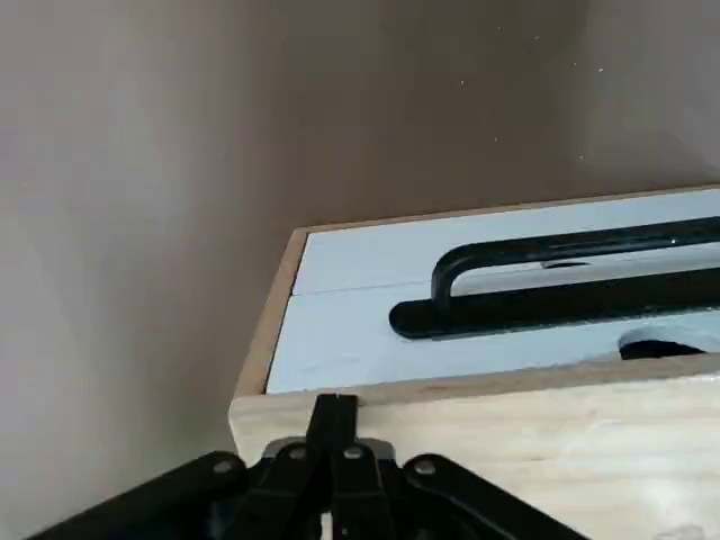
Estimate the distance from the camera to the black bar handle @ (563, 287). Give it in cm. 20.1 cm
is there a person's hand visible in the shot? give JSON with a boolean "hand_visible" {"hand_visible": false}
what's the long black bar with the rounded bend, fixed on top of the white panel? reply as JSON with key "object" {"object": "handle"}
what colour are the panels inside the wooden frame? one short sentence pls The panels are white.
